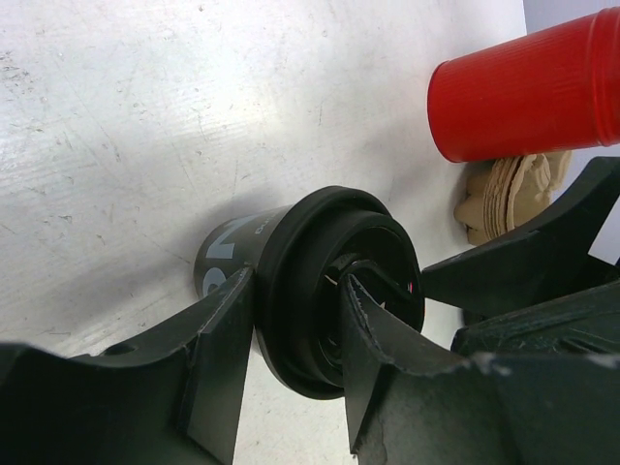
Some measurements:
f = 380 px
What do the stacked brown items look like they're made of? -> They look like they're made of paper or cardboard.
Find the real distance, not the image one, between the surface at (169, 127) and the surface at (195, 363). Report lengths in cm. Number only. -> 16.4
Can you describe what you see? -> My black gripper is at a dark grey cylindrical container with a black top lying on a scuffed pale surface, with a red cylindrical object and some stacked brown items off to the right.
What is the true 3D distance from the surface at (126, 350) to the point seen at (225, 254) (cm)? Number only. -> 11.3
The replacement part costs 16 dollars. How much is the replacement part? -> It costs 16 dollars.
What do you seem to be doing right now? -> I seem to be gripping a dark container by its black top, perhaps to pick it up.
